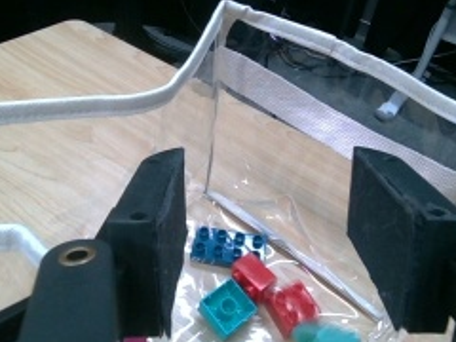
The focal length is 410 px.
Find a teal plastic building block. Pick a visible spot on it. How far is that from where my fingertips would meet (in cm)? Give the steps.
Where the fingertips would meet: pixel (267, 174), depth ≈ 11.2 cm
Teal plastic building block: pixel (228, 308), depth ≈ 31.5 cm
Ahead = object depth - fingertip depth = 31.5 - 11.2 = 20.3 cm
Right of the fingertips ≈ -1.3 cm
Down from the fingertips ≈ 11.5 cm
Total distance = sqrt(ahead^2 + right^2 + down^2) = sqrt(20.3^2 + (-1.3)^2 + 11.5^2) = 23.4 cm
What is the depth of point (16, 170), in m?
0.413
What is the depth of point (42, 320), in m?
0.053
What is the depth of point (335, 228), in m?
0.405
